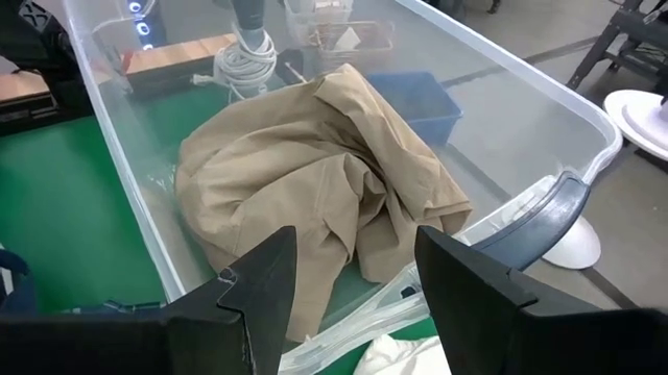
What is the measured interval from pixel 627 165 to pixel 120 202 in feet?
8.680

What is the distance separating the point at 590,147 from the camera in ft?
0.878

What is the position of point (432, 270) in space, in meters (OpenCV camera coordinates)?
(0.028, 0.023, 0.093)

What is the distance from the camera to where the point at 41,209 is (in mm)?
459

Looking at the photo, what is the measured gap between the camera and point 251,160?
0.369 metres

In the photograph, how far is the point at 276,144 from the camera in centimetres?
39.8

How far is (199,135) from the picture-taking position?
16.96 inches

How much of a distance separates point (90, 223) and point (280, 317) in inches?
19.07

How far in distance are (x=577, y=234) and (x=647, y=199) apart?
0.661m

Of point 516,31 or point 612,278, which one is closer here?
point 612,278

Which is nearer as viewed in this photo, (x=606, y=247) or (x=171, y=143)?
(x=171, y=143)

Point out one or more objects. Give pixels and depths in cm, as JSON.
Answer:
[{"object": "beige garment", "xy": [312, 171], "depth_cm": 33.4}]

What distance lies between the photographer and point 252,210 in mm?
327

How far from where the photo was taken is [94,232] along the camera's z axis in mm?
442

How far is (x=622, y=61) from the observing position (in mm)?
2547

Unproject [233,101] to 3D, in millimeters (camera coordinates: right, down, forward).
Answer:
(-174, -149, 594)

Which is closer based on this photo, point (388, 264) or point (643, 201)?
point (388, 264)

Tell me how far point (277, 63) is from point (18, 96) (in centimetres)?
47.2
